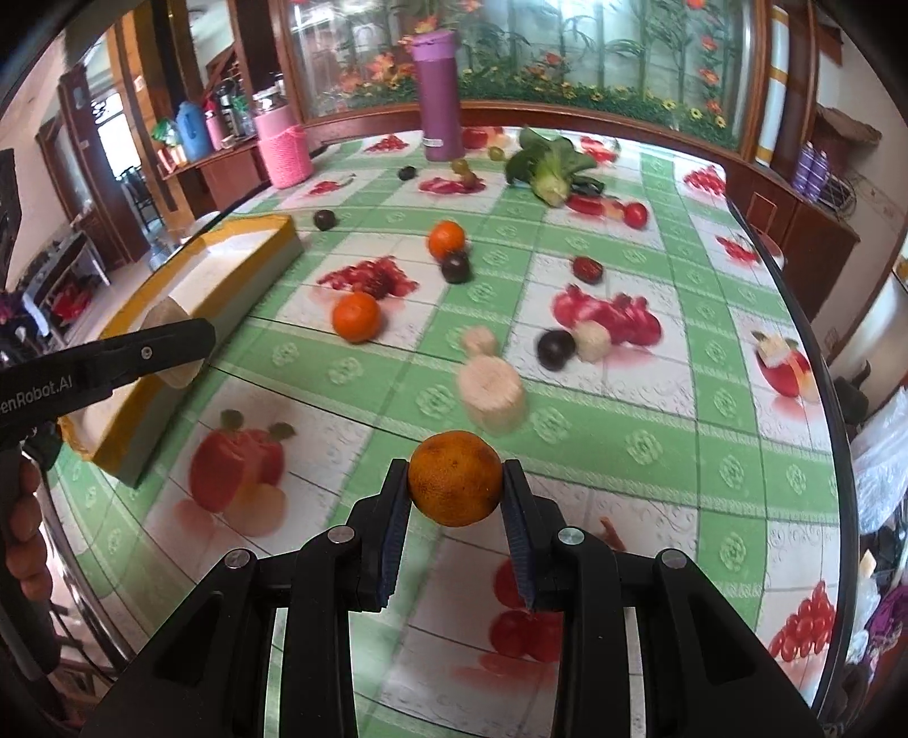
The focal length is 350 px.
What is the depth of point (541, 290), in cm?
26.0
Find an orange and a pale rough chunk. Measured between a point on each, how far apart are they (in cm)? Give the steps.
Orange: pixel (455, 472), depth ≈ 10.0 cm
Pale rough chunk: pixel (477, 339), depth ≈ 21.5 cm
Offset in the image plane ≈ 5.4 cm
Depth offset = 21.5 - 10.0 = 11.5 cm
Total distance = √(offset in the image plane² + depth offset²) = √(5.4² + 11.5²) = 12.7 cm
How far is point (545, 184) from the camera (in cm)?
33.5
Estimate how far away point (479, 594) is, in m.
0.139
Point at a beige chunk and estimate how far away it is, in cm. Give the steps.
Location: (490, 385)
Opposite edges: (479, 356), (505, 433)
Apparent size = √((505 - 479)² + (433 - 356)²) = 81 px
Real size ≈ 4.3 cm
Depth = focal length · real size / apparent size = 350 · 4.3 / 81 = 18.6 cm
